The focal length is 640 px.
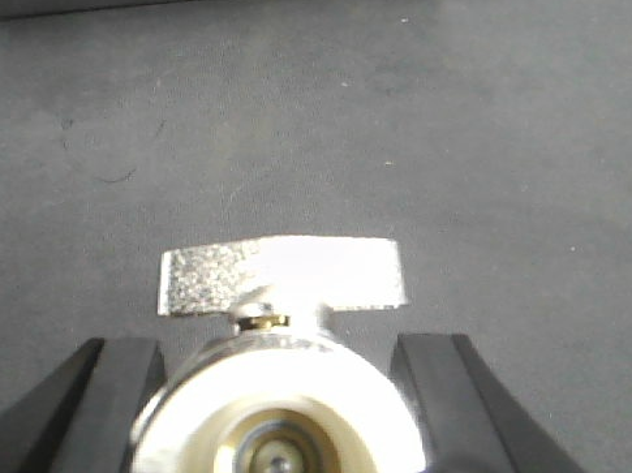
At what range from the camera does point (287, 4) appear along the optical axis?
755mm

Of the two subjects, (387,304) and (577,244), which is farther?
(577,244)

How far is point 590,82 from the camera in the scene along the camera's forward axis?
2.239 ft

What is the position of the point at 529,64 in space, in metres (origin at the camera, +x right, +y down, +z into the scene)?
(0.226, -0.184, 0.698)

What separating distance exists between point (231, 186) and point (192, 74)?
0.166 m

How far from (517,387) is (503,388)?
0.409 m

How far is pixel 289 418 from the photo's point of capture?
0.107 m

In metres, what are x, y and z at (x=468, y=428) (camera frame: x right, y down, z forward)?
(0.022, 0.027, 0.097)

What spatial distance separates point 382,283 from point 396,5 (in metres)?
0.668

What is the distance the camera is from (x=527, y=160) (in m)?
0.619

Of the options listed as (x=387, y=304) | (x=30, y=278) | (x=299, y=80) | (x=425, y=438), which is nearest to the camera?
(x=425, y=438)

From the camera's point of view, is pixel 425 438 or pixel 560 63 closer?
pixel 425 438

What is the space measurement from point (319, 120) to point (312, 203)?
107 millimetres

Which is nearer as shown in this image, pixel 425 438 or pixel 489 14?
pixel 425 438

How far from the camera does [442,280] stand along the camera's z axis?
542 millimetres

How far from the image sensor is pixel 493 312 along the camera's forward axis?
20.73 inches

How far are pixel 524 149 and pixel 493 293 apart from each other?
168 mm

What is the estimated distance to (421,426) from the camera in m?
0.100

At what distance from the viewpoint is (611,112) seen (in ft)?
2.155

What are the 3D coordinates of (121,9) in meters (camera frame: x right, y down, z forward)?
(-0.232, -0.271, 0.744)

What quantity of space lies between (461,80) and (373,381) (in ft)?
2.048

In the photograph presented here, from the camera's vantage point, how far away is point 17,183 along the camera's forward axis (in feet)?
1.962

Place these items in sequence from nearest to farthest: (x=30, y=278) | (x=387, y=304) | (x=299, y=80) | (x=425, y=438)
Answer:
(x=425, y=438) → (x=387, y=304) → (x=30, y=278) → (x=299, y=80)
